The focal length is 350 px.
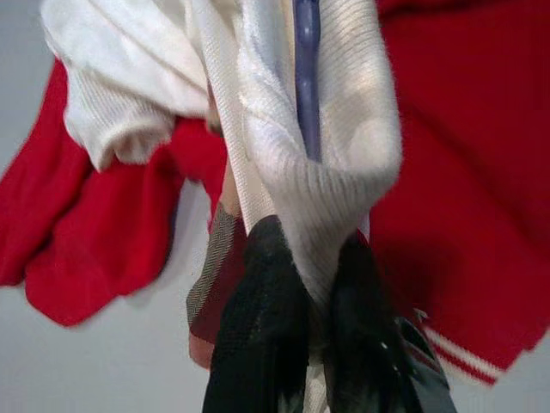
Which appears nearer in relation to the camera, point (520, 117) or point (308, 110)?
point (308, 110)

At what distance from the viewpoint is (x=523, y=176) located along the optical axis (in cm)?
10.9

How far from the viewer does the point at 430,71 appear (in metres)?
0.121

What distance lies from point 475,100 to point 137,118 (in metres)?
0.170

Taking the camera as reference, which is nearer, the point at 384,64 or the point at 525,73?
the point at 384,64

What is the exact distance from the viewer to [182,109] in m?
0.181

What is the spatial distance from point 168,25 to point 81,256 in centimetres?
18.9

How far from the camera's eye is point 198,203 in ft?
0.698

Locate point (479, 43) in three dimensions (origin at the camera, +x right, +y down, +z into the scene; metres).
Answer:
(0.068, -0.056, 0.114)

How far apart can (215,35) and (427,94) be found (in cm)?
7.5

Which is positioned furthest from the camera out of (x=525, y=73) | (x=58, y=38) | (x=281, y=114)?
(x=58, y=38)

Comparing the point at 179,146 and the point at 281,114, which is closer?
the point at 281,114

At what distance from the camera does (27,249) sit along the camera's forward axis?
327 mm

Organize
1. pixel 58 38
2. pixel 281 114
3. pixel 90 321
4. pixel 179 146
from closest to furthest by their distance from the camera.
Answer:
pixel 281 114
pixel 179 146
pixel 58 38
pixel 90 321

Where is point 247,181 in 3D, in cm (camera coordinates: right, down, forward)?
(-0.8, -0.8, 10.0)

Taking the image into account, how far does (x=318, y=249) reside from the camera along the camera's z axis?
0.063m

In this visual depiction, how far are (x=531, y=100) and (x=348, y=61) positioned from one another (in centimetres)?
7.0

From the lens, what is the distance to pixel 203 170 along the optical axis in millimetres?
189

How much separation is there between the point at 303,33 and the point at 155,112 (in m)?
0.142

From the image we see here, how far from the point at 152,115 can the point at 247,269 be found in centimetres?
16.4

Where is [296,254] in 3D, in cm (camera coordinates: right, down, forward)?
(0.4, 0.8, 6.3)

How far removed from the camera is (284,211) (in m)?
0.062

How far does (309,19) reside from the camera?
0.080 meters
